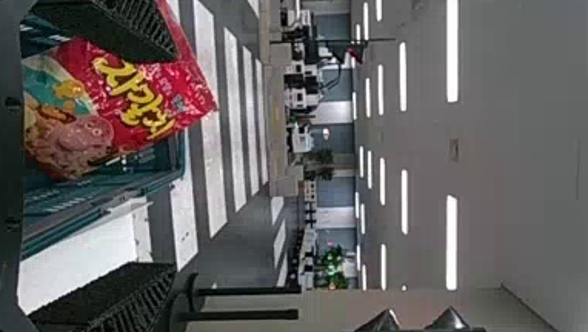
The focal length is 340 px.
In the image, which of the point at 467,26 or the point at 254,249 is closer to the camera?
the point at 467,26

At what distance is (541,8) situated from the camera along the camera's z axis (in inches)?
91.47

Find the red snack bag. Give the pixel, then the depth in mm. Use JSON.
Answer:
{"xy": [145, 102], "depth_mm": 402}

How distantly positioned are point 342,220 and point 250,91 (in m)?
10.165

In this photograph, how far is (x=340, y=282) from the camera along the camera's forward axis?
10.327 meters

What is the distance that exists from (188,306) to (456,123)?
3433mm

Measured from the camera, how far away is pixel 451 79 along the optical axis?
389.5 centimetres

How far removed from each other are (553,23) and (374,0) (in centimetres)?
731.9

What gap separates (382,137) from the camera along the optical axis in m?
8.517

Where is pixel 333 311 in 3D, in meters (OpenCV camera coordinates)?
(0.324, 1.195, 2.731)

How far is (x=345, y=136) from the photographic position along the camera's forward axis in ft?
45.888

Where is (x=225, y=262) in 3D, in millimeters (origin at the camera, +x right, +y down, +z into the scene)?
(-749, 1059, 3698)

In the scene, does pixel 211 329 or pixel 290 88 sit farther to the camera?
pixel 290 88

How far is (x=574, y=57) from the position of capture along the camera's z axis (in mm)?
2024

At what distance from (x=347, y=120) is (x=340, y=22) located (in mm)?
3926

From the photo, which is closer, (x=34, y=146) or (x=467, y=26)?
(x=34, y=146)

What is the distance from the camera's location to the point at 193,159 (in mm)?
2872

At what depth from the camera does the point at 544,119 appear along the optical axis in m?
2.327
